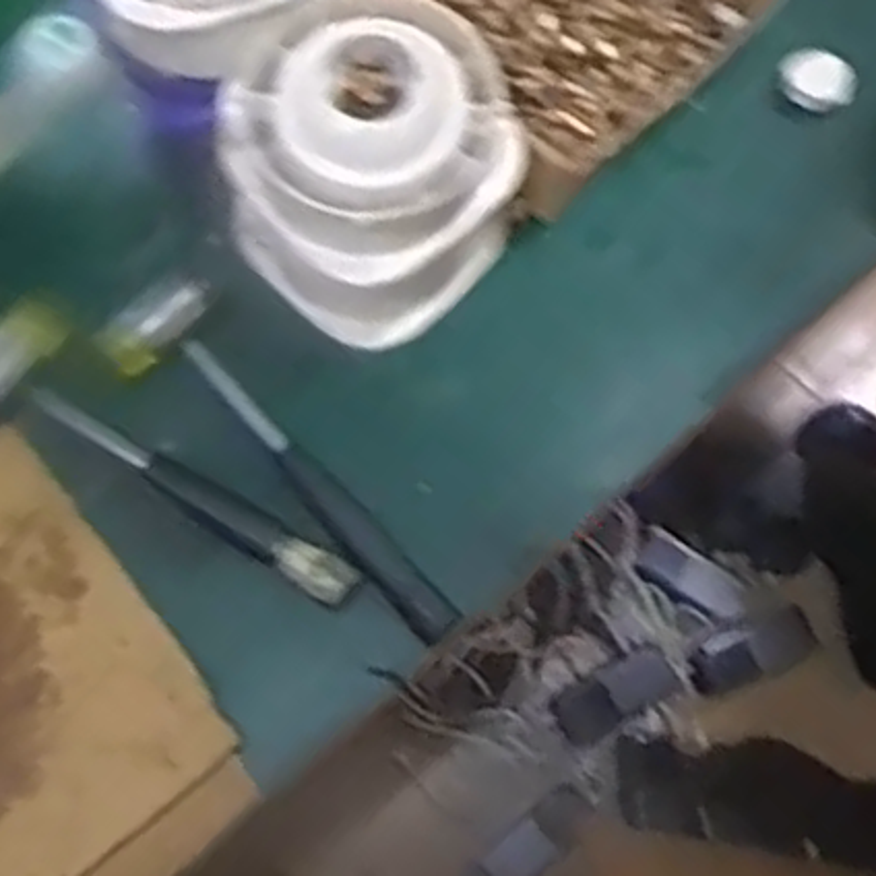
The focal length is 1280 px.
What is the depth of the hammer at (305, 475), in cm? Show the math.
Opposite edges: (134, 296), (458, 620)
Physical size parallel to the image plane ≈ 25.3 cm
Size in pixels = sqrt((458 - 134)^2 + (620 - 296)^2) = 458 px
Depth = focal length * physical size / size in pixels = 1280 * 25.3 / 458 = 70.7 cm
